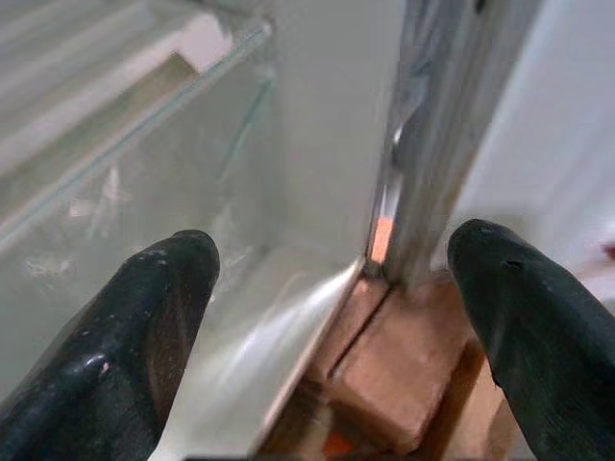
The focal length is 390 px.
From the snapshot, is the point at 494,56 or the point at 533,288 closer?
the point at 533,288

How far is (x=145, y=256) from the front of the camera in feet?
0.242

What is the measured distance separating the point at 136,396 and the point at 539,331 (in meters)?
0.068

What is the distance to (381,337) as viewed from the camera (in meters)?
0.409

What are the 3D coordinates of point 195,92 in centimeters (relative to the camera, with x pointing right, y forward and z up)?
(-5.7, 19.0, 6.7)

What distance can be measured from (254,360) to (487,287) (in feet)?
0.936

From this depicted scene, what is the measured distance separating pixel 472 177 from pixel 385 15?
12.2 centimetres

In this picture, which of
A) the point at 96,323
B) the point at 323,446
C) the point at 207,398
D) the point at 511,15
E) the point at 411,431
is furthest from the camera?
the point at 323,446

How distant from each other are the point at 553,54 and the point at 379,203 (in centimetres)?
16.5

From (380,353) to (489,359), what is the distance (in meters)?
0.336

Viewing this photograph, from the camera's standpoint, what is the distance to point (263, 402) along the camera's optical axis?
317 mm

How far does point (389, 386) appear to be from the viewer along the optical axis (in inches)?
15.27

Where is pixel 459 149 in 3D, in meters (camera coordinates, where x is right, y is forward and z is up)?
(0.097, 0.256, 0.053)

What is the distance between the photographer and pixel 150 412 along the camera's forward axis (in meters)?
0.066

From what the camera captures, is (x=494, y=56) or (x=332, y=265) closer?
(x=494, y=56)

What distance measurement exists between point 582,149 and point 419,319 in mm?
256

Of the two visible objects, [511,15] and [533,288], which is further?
[511,15]

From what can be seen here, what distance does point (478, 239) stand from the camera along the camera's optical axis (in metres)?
0.092

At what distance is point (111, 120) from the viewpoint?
15.8 cm

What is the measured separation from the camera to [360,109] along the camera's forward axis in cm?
26.1

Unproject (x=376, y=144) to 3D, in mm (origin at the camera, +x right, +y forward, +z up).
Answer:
(46, 279, 61)

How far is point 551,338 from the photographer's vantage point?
6.4cm

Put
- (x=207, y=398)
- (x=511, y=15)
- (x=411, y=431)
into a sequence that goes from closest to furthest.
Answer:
(x=511, y=15)
(x=207, y=398)
(x=411, y=431)
